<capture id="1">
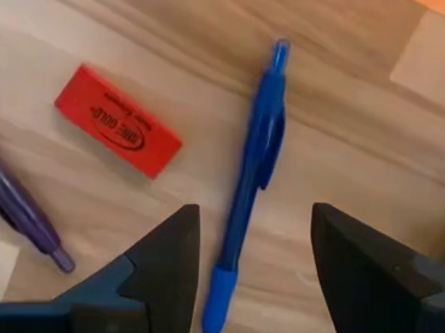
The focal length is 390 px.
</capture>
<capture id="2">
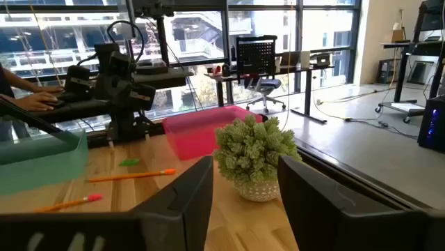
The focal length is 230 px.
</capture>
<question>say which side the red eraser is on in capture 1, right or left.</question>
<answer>Left</answer>
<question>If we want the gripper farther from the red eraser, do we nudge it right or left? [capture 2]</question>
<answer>Right</answer>
